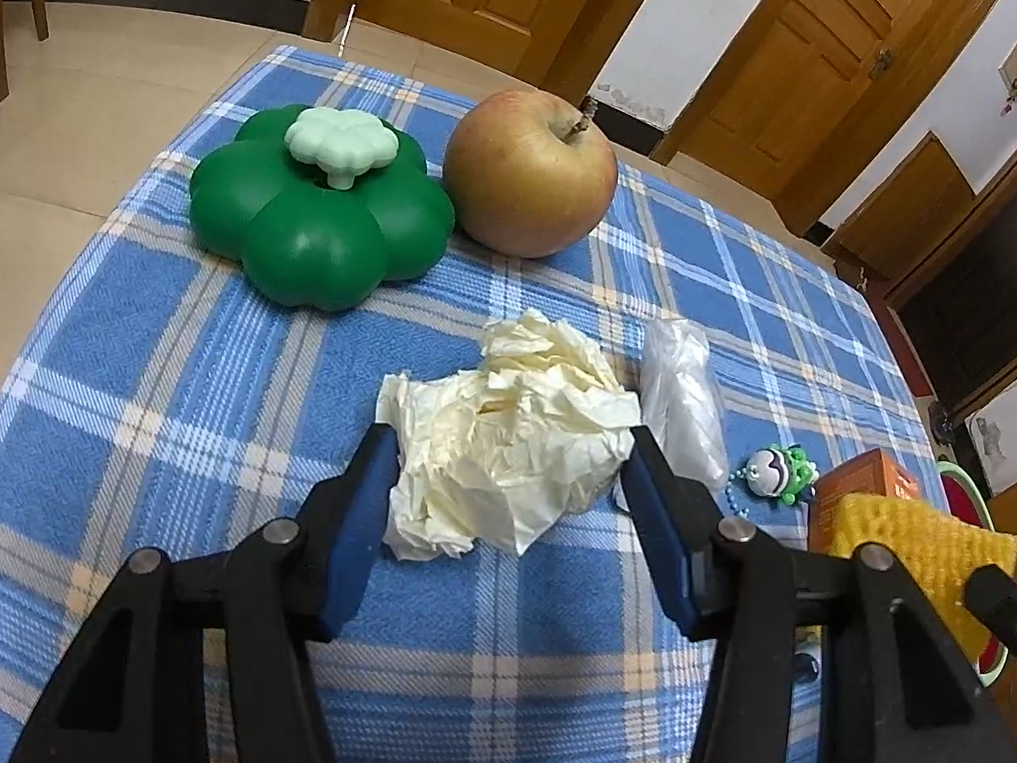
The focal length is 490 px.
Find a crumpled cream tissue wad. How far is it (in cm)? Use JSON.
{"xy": [510, 432], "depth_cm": 10.4}
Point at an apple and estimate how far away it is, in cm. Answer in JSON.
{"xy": [530, 172], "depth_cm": 16.9}
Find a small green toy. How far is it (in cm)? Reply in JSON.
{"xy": [781, 472], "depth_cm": 17.3}
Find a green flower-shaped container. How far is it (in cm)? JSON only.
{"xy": [316, 217], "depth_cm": 13.9}
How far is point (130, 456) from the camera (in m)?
0.095
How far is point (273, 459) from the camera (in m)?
0.115
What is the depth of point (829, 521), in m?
0.172
